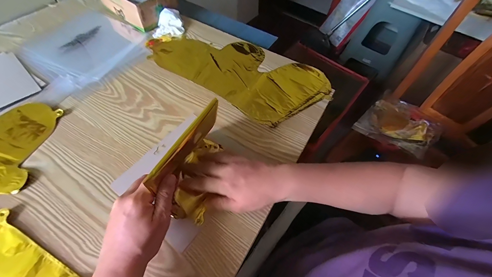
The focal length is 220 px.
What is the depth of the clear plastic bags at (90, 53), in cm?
53.6
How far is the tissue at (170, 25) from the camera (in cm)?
58.2
